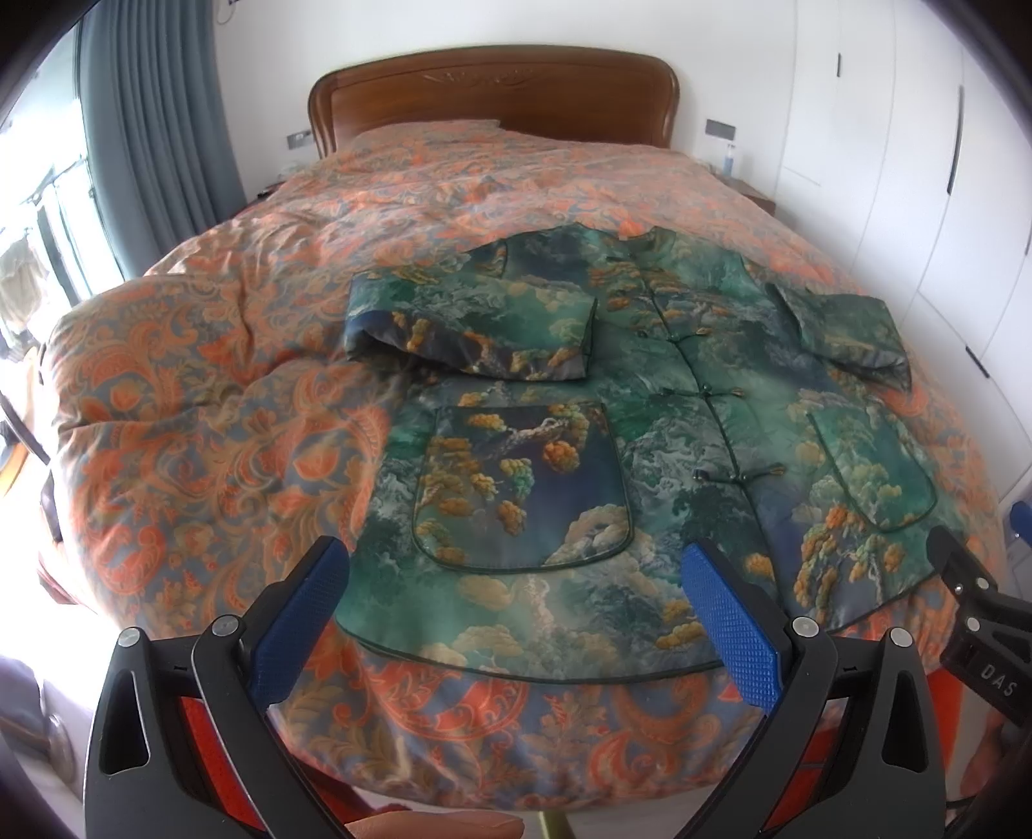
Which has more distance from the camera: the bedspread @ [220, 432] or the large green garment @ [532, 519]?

The farther one is the bedspread.

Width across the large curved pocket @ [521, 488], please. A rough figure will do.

Approximately 14 cm.

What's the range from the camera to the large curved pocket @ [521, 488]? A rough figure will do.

That's 25 cm.

